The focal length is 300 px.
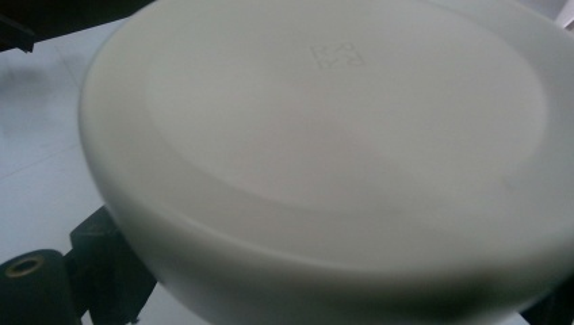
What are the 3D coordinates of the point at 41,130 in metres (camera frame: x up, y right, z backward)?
(0.031, -0.238, -0.284)

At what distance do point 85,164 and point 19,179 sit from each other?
5.2 centimetres

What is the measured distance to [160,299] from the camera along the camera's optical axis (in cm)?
17.8

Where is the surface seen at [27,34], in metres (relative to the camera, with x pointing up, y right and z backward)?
(0.133, -0.269, -0.304)

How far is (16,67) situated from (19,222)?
252mm

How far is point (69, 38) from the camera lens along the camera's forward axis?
404 millimetres

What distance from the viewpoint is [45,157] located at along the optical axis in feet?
0.854

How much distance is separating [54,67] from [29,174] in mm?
180

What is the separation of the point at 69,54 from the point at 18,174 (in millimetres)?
202

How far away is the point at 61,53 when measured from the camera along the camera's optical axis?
0.379 meters

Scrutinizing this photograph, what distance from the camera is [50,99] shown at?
0.316 meters

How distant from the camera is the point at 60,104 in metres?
0.310

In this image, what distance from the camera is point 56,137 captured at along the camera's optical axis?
277 millimetres

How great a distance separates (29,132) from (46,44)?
187mm

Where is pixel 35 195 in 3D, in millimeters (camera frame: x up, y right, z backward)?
(-27, -201, -234)

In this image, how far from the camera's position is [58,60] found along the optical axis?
0.367m

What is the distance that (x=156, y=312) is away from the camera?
0.173 m
